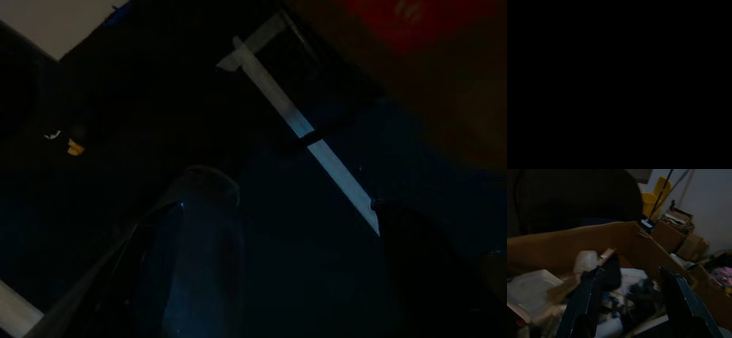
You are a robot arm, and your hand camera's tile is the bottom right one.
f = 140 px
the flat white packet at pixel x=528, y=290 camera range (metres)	0.327
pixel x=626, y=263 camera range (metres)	0.598
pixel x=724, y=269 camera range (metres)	0.874
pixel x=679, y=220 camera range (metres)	1.162
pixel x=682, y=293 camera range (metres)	0.078
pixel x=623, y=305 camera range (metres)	0.402
